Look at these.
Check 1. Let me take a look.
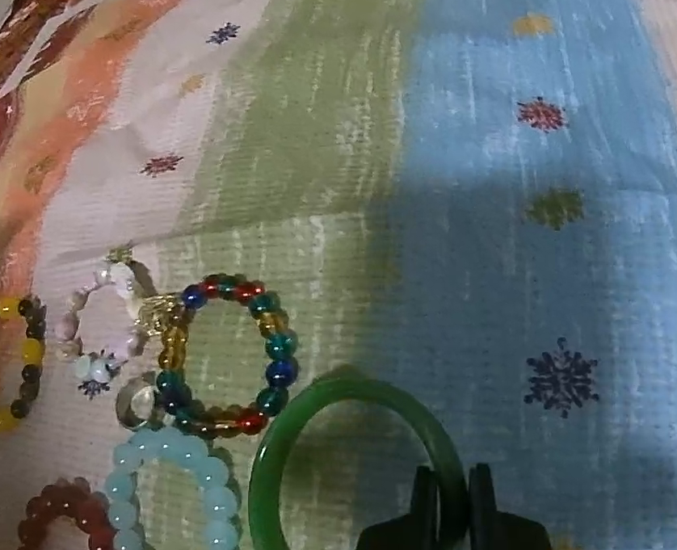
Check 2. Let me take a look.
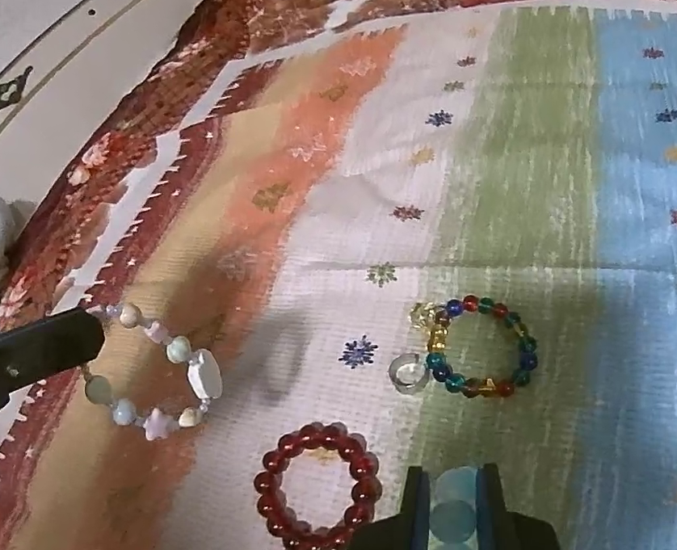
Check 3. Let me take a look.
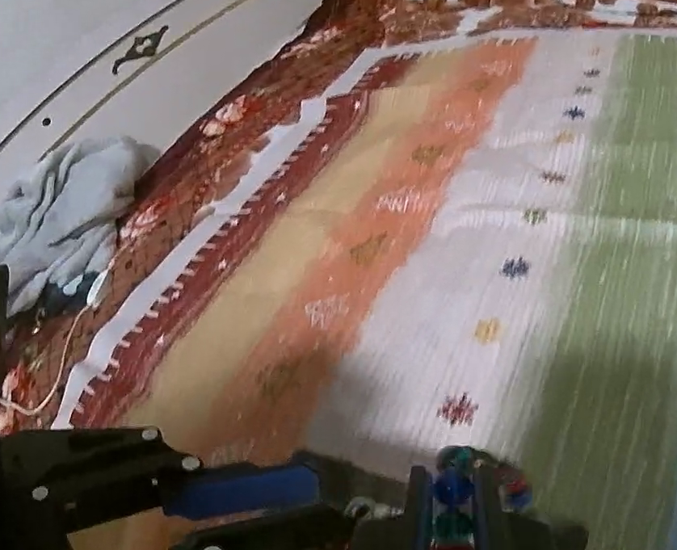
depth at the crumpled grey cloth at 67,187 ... 66 cm
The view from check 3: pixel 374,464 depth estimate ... 28 cm
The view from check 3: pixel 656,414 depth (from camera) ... 22 cm
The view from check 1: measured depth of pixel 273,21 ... 29 cm
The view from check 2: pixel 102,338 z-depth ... 18 cm
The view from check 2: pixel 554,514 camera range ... 19 cm
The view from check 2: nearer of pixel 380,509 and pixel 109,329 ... pixel 380,509
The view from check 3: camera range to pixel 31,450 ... 16 cm
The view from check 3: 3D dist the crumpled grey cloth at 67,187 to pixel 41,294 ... 16 cm
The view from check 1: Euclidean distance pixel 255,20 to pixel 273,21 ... 2 cm
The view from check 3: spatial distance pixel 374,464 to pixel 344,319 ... 12 cm
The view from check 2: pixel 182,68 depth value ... 81 cm
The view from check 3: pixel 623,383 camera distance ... 25 cm
